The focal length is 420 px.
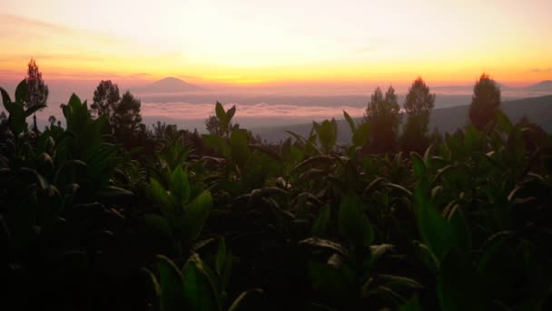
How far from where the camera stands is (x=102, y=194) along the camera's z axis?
86.0 inches

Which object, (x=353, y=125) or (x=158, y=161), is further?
(x=158, y=161)

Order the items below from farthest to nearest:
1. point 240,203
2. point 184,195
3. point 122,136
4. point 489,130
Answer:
point 122,136 > point 489,130 > point 240,203 > point 184,195

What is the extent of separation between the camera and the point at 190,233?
1631mm

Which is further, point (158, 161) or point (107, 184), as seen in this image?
point (158, 161)

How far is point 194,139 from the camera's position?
32.8 ft

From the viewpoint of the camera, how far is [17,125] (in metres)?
2.53

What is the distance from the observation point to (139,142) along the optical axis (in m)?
7.39

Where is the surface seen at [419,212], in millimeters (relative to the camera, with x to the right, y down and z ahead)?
(370, 146, 1069)

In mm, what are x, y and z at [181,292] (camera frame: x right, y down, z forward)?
(-228, 329, 1002)

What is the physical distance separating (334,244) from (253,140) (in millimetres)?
1467

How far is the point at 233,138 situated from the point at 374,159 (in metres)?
1.04

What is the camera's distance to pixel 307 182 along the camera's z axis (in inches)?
94.8

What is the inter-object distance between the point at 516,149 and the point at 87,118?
2399mm

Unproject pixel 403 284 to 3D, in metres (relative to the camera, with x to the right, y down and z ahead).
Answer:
(0.41, 0.41, 1.34)

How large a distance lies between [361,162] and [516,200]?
102 centimetres

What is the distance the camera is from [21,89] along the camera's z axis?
269 centimetres

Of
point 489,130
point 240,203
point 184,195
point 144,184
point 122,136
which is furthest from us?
point 122,136

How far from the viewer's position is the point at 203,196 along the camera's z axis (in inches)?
61.9

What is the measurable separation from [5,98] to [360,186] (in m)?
2.23

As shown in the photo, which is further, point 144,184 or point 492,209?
point 144,184

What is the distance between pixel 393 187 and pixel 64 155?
1.76 metres

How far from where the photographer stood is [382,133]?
45438mm
